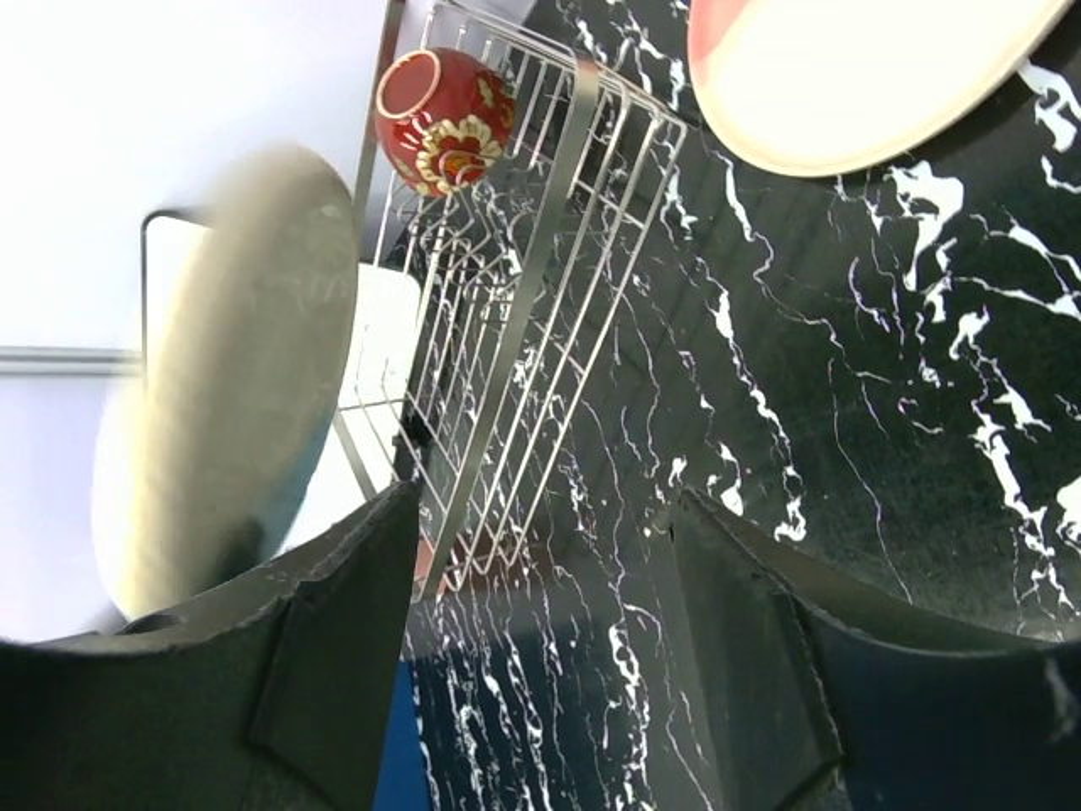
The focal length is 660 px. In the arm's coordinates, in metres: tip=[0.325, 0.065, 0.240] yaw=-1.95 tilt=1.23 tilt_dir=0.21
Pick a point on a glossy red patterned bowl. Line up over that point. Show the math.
Glossy red patterned bowl: at (445, 108)
Where the gripper would land: (1001, 466)
Offset right in the picture ≈ -0.317 m
Offset up in the picture ≈ 0.256 m
Picture right, in the arm's axes = (cos(yaw), sin(yaw)) = (cos(-1.95), sin(-1.95)) = (-0.370, -0.929)
Picture up, in the arm's axes = (-sin(yaw), cos(yaw)) = (0.929, -0.370)
Move = offset right × picture right + offset up × picture up = -0.317 × (-0.370, -0.929) + 0.256 × (0.929, -0.370) = (0.355, 0.200) m
Target = tip + move = (0.325, 0.065) + (0.355, 0.200) = (0.680, 0.265) m
Length of the move = √(0.355² + 0.200²) = 0.407 m
Lined up to begin with (within 0.02 m)? 0.407 ≥ 0.02, so no
